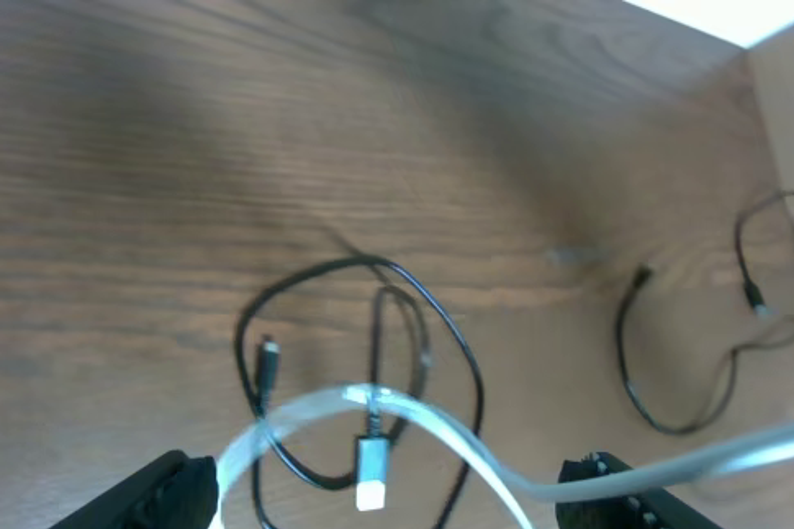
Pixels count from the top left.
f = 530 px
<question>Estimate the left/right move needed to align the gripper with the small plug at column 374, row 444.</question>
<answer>10 millimeters to the left</answer>
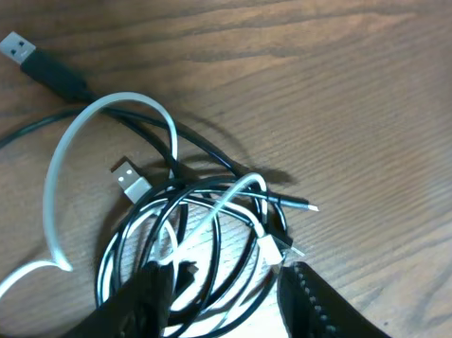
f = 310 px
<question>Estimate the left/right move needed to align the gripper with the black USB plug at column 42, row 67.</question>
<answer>92 millimeters to the left</answer>
